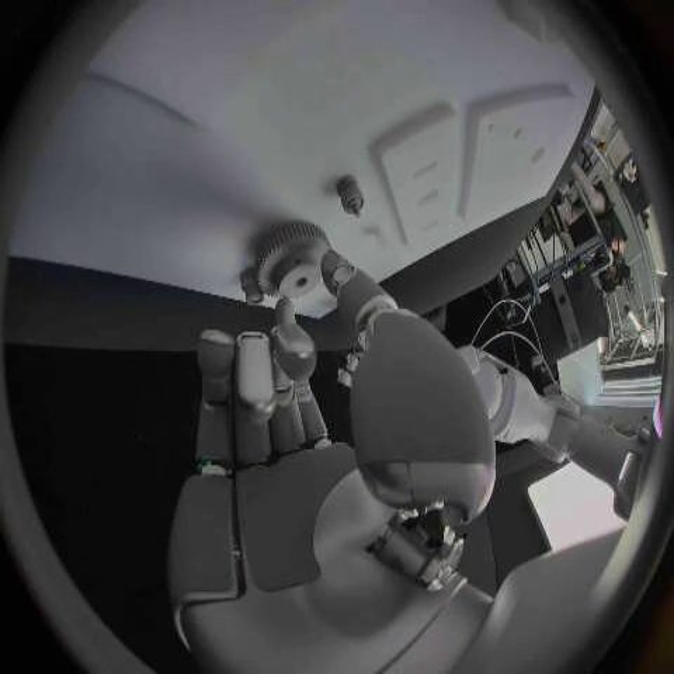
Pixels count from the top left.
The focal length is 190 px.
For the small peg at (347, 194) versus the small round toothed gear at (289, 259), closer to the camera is the small peg.
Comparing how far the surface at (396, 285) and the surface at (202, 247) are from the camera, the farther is the surface at (396, 285).
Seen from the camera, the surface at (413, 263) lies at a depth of 25.8cm.
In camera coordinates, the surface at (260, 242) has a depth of 12.9cm.
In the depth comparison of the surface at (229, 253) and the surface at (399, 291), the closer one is the surface at (229, 253).
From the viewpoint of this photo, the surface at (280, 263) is 13.4cm away.
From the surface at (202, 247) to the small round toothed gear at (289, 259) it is 6.4cm.
